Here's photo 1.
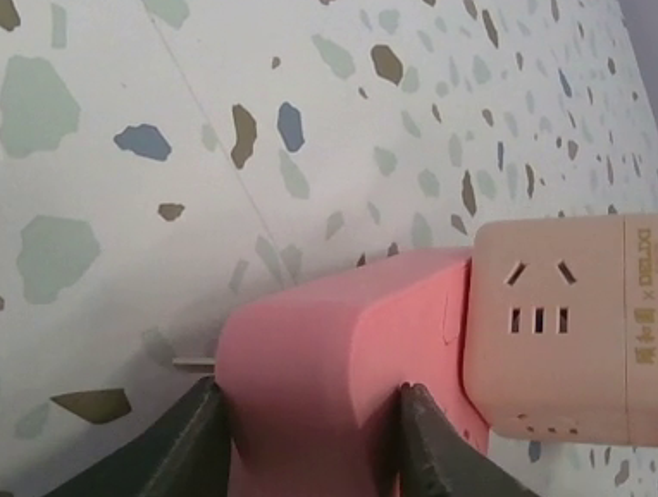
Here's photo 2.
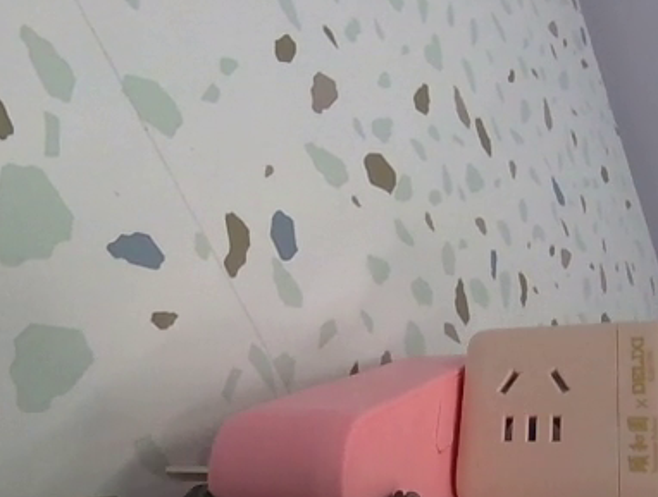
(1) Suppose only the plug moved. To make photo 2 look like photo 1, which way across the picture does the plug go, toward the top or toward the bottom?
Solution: Toward the top
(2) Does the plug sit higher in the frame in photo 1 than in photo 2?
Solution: Yes
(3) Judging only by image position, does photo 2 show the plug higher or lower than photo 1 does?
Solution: Lower
